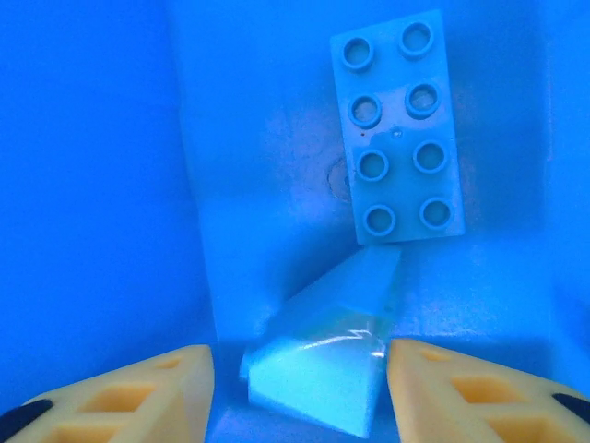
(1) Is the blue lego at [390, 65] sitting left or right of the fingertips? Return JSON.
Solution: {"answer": "right"}
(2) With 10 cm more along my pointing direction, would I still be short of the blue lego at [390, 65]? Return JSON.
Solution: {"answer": false}
